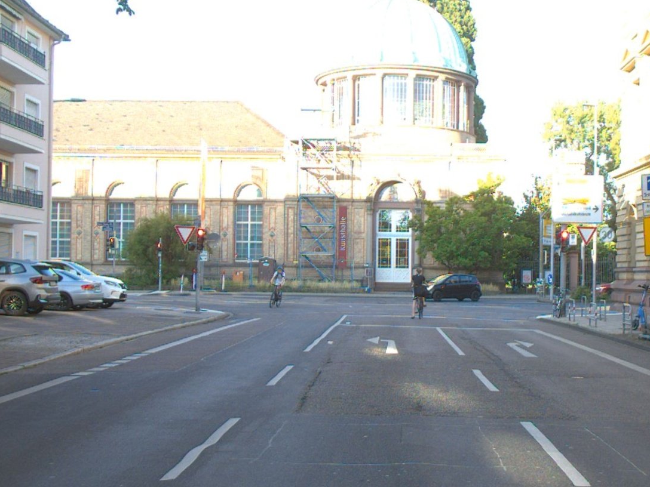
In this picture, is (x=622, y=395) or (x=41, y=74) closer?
(x=622, y=395)

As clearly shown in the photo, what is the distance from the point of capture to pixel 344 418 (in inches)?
405

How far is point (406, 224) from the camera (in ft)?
236

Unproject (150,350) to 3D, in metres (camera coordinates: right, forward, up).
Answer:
(-3.63, 20.38, -2.13)

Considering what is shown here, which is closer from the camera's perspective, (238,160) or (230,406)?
(230,406)

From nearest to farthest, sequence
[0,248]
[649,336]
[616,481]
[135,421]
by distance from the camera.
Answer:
[616,481] < [135,421] < [649,336] < [0,248]

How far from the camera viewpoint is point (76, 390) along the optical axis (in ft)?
44.4

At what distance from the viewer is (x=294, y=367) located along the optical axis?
52.9ft

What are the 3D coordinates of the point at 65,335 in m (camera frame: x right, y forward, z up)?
(-6.19, 23.53, -2.11)

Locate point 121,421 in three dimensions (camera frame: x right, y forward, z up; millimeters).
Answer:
(-2135, 10285, -1785)

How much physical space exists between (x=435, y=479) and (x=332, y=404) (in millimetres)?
4356

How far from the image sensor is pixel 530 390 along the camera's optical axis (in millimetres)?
13230

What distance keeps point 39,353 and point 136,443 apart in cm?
1073

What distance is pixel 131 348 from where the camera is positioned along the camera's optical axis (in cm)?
2092

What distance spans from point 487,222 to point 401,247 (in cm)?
818

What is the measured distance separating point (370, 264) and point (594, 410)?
60155 mm

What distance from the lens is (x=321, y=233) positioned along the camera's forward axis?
72182 mm

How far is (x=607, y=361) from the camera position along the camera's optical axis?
1789 centimetres

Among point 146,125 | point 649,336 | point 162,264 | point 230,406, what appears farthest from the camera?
point 146,125

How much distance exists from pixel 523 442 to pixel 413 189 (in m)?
62.8

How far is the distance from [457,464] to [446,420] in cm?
230

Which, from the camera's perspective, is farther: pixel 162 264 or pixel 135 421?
pixel 162 264

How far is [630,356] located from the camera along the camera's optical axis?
19448mm
